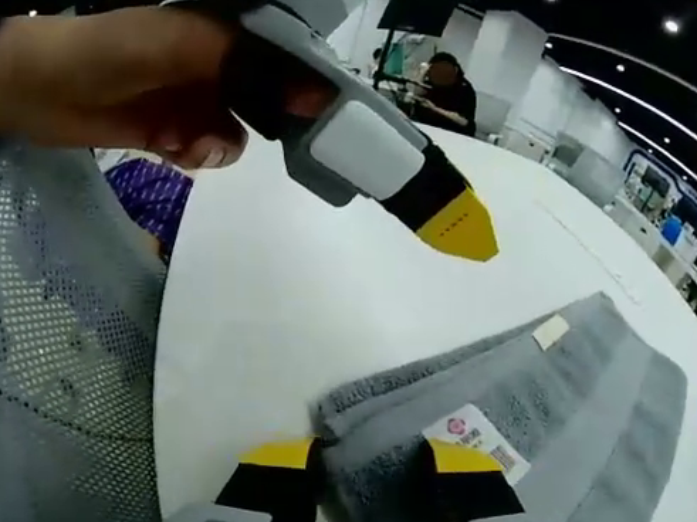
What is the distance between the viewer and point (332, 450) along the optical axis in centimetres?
10.1

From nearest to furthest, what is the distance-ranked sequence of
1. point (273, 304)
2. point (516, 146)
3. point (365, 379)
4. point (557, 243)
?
point (365, 379)
point (273, 304)
point (557, 243)
point (516, 146)

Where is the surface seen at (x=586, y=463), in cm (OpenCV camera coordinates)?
(13.1, 10.6, 9.6)

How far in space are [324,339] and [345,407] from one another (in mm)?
45

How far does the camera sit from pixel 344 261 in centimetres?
21.7

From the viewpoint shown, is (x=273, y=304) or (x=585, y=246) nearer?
(x=273, y=304)

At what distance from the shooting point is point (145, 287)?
15.8 cm

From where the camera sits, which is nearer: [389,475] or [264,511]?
[264,511]

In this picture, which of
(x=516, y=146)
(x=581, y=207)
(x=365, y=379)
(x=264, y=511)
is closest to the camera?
(x=264, y=511)

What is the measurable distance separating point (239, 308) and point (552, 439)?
0.628ft

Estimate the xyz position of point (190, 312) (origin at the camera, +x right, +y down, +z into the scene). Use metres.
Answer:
(-0.093, 0.028, 0.158)

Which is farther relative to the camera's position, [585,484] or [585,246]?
[585,246]

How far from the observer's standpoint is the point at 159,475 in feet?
0.28

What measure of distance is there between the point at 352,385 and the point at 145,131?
14.0 centimetres

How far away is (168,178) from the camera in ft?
2.12

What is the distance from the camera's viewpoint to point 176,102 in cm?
7.4

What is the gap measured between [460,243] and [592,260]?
43.0 centimetres

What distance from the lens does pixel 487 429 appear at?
4.38 inches

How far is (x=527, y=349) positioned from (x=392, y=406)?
0.10m

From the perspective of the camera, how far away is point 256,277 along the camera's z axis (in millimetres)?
190

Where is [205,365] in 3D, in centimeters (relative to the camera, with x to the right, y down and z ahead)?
(-7.4, 5.1, 13.4)

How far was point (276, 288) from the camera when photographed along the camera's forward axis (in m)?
0.18

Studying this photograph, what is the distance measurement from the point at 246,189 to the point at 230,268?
12.3 centimetres
